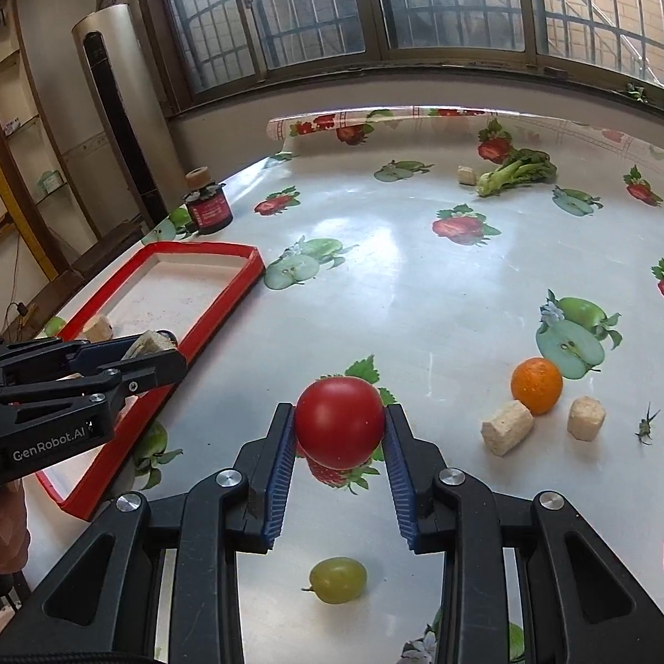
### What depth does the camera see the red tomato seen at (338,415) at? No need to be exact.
around 0.11 m

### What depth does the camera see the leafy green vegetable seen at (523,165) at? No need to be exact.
around 0.40 m

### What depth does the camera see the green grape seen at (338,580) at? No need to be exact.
around 0.13 m

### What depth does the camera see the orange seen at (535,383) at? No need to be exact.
around 0.18 m

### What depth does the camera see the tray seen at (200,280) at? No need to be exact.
around 0.36 m

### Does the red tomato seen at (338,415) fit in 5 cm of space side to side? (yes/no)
yes

